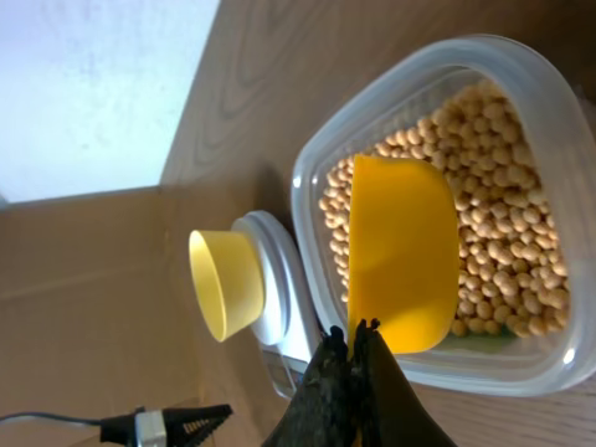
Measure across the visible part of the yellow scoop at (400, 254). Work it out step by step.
Actual size ~ 2.9 cm
Endpoints: (350, 253), (457, 256)
Size in the image = sqrt((457 - 350)**2 + (256 - 253)**2) = 107 px
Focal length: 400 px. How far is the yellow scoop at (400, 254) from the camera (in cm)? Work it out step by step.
Depth = focal length * actual size / size in the image = 400 * 2.9 / 107 = 10.8 cm
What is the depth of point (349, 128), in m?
0.182
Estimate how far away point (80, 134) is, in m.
0.754
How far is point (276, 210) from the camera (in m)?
0.448
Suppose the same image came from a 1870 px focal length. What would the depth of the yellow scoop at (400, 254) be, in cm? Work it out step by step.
Depth = focal length * actual size / size in the image = 1870 * 2.9 / 107 = 50.7 cm
